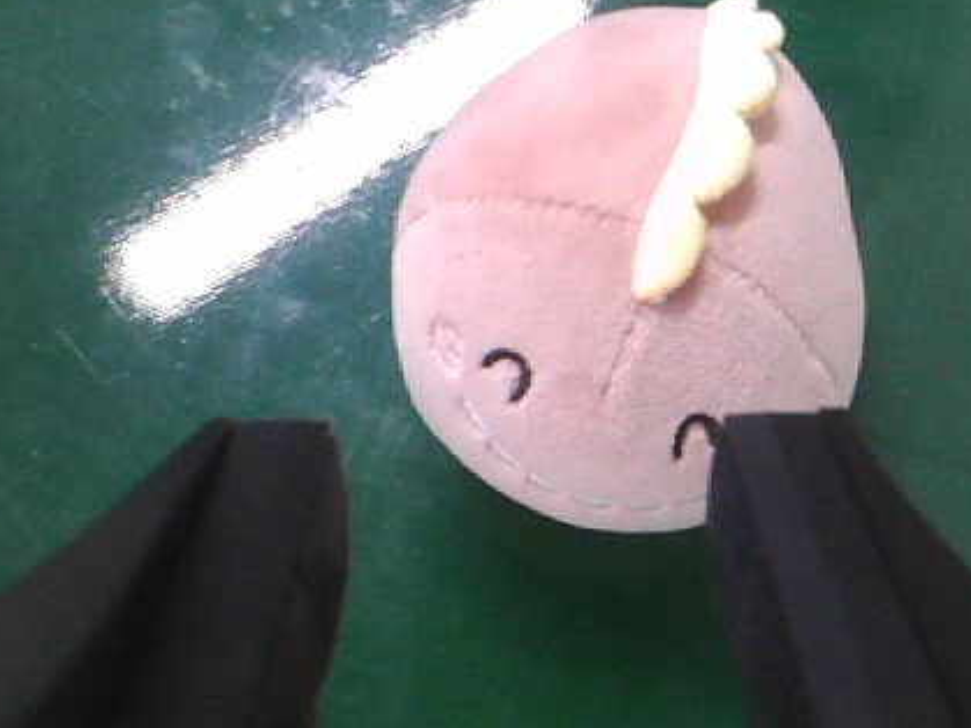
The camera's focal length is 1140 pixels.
Operator: To end up at the pinkish plush ball, should the bright glare be nudged left or right?
A. left
B. right
Robot: B. right
Operator: When the bright glare is moved over to the pinkish plush ball, does it end up farther from the camera or closer to it?
A. farther
B. closer
Robot: B. closer
Operator: Would the pinkish plush ball be too wide for fingers opened to 0.2 m?
A. No
B. Yes
Robot: A. No
